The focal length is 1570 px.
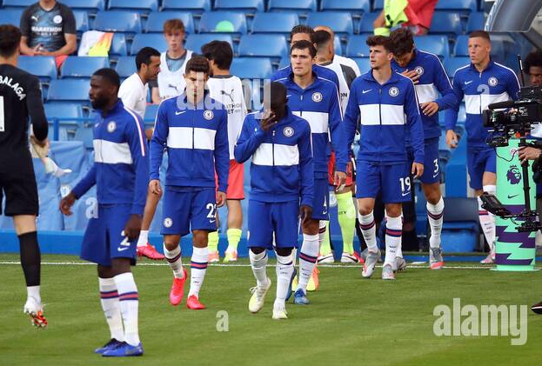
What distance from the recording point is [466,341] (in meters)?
12.2

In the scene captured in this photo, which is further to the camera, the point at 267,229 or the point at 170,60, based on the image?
the point at 170,60

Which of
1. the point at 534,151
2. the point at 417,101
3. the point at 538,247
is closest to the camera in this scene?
the point at 534,151

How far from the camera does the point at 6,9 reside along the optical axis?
22.7 metres

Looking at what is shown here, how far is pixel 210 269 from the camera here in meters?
17.4

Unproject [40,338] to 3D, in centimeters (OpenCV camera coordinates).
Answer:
(-181, 122, 1228)

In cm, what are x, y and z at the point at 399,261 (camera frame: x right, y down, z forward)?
(137, 83, 1675)

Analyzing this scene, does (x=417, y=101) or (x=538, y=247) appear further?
(x=538, y=247)

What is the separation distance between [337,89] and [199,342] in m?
3.90

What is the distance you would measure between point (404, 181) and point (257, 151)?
3207 millimetres

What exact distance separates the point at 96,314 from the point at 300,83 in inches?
121

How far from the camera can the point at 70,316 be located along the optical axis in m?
13.6

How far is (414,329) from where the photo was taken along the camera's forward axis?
505 inches

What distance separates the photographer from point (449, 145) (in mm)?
17673

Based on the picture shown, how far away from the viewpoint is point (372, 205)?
16256 millimetres

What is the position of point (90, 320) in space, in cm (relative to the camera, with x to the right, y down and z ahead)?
(-155, 118, 1340)

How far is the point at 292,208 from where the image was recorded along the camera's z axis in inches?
525

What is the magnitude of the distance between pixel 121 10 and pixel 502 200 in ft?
24.5

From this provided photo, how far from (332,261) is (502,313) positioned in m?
4.97

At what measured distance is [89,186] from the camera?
39.5 feet

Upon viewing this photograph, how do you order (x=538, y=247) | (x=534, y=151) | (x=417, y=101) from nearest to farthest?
1. (x=534, y=151)
2. (x=417, y=101)
3. (x=538, y=247)

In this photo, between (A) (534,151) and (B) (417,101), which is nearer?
(A) (534,151)

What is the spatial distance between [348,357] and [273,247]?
95.5 inches
